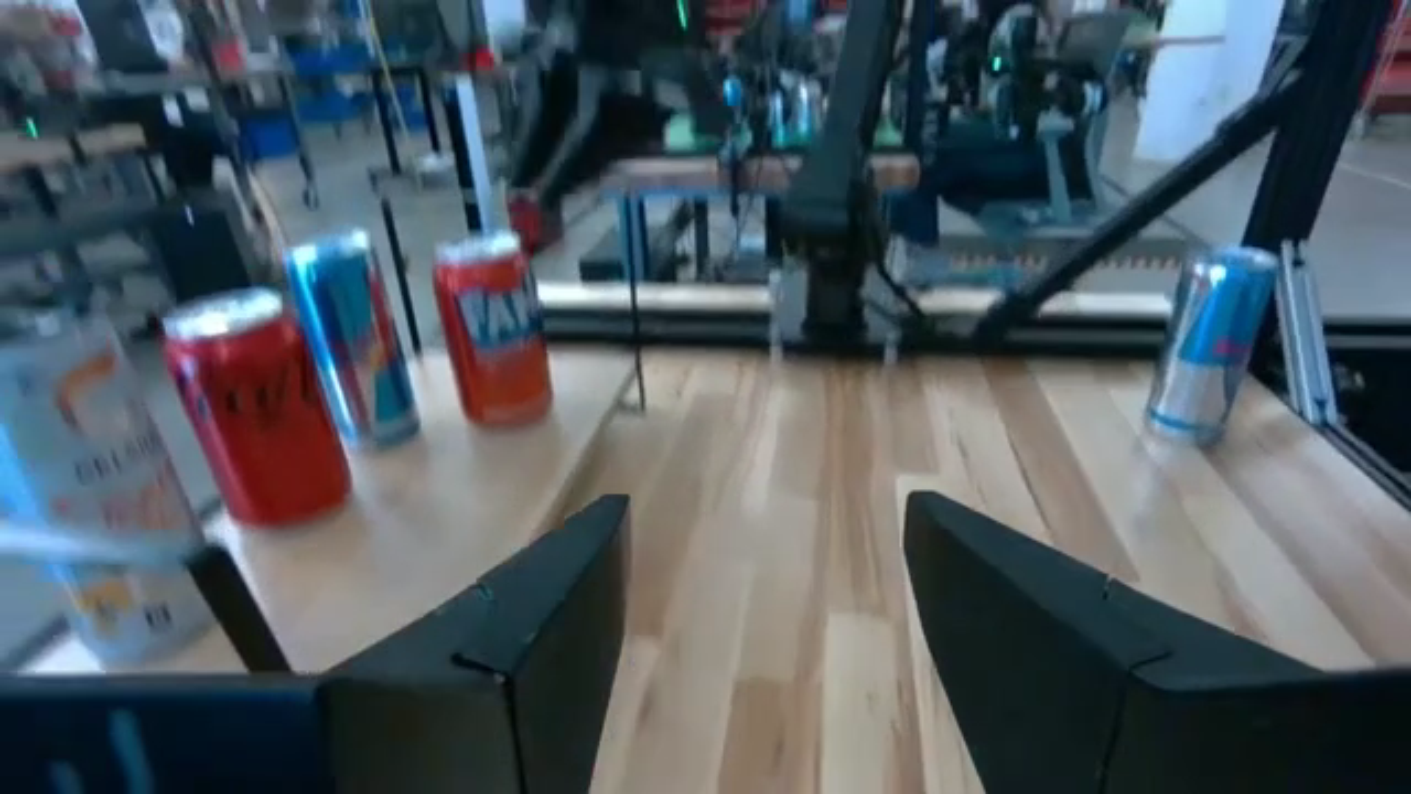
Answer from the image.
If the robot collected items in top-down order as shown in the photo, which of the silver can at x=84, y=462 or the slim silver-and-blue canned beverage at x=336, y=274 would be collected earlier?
The slim silver-and-blue canned beverage
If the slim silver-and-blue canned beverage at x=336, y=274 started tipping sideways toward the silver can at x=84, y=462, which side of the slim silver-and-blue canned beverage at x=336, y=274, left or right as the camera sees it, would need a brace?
Left
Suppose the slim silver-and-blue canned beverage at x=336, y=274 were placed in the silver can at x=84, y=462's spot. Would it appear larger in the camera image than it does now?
Yes
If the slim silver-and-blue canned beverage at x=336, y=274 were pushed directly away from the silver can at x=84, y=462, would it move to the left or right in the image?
Right
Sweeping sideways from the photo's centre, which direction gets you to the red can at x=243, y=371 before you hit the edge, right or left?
Left
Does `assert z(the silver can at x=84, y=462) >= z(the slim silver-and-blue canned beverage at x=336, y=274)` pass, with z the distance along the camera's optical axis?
No
